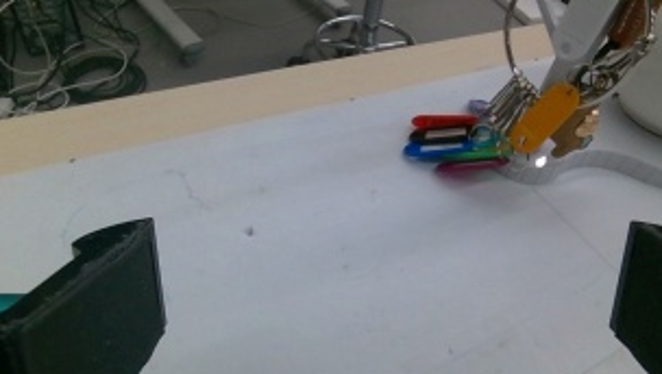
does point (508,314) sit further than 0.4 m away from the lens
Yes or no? no
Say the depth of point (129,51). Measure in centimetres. I'd estimate 148.6 cm.
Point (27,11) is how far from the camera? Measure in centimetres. Roughly 133.0 cm.
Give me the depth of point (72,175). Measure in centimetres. Maybe 28.8 cm.
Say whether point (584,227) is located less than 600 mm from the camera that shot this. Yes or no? yes
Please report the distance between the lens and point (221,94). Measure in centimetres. It's 38.5 cm away.
